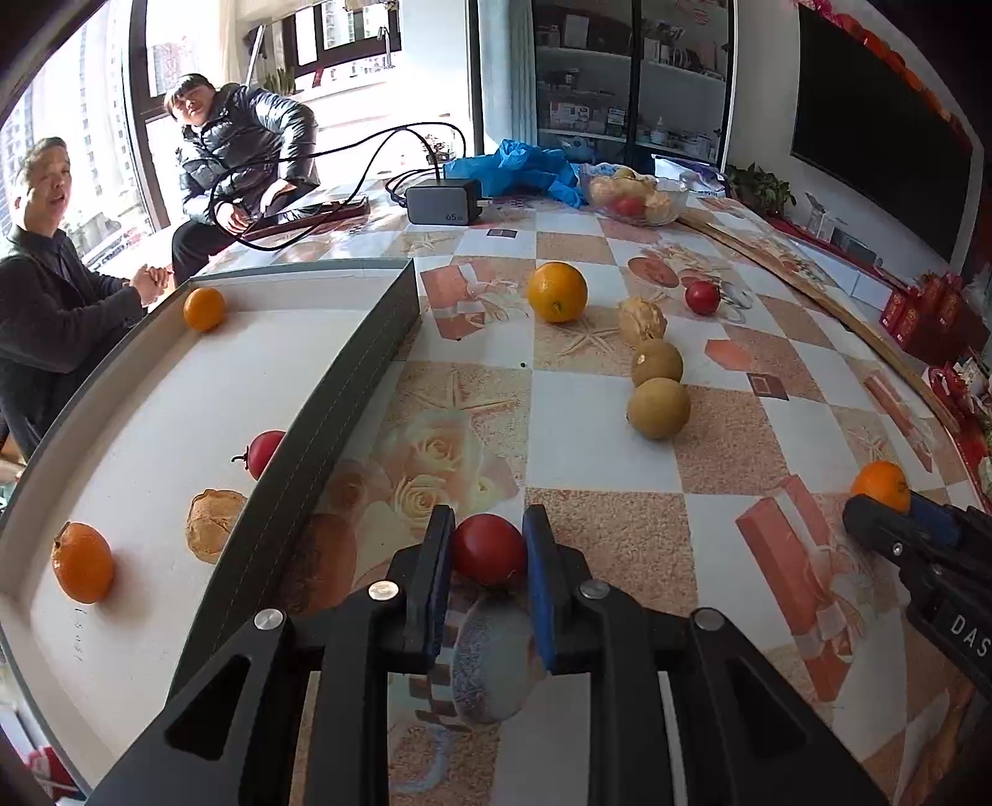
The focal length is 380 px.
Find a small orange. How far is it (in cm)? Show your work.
Location: (556, 292)
Edges: (527, 292), (587, 292)
Size in the image = 587 - 527 = 60 px
Actual size ≈ 3.2 cm
Distance = focal length × actual size / size in the image = 380 × 3.2 / 60 = 20.3 cm
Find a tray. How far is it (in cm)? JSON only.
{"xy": [297, 382], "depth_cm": 18.0}
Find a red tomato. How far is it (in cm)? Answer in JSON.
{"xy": [487, 547], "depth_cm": 10.6}
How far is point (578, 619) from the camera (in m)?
0.07
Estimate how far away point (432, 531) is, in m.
0.11
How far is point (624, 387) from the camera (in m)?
0.17
